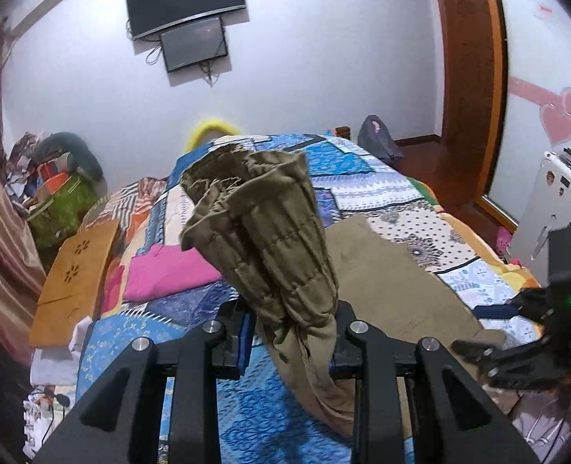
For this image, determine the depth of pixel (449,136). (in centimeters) 178.4
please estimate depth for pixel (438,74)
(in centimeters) 155.6
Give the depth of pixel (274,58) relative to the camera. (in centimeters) 126.8
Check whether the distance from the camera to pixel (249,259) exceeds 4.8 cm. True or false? True.
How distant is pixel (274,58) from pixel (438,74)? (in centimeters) 161.1
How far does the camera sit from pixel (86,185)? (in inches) 49.1
